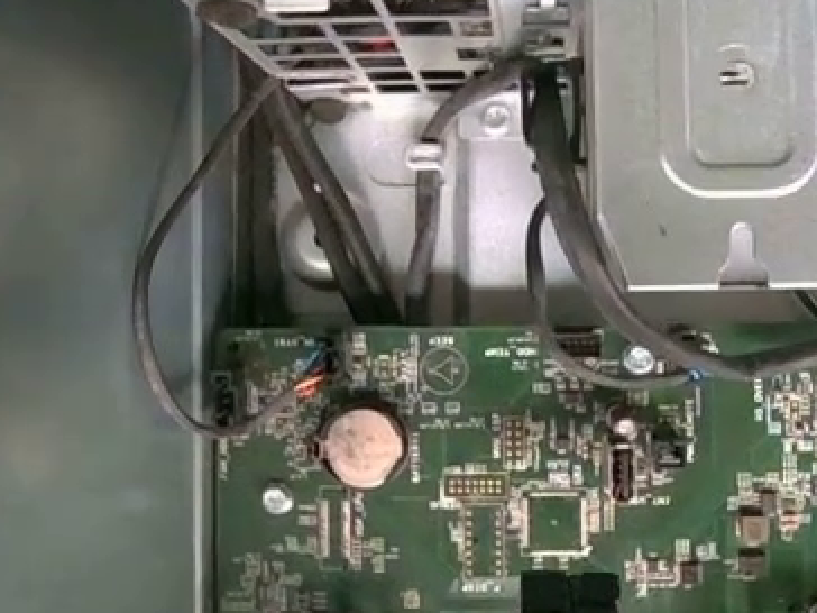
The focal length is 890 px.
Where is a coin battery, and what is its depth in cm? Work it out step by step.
Position in the image: (360, 434)
Edge pixels: (319, 447), (407, 447)
Size in pixels = 407 - 319 = 88 px
Actual size ≈ 2.2 cm
Distance = focal length × actual size / size in pixels = 890 × 2.2 / 88 = 22.3 cm
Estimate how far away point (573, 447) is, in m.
0.230
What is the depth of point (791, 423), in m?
0.229
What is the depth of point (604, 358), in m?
0.231
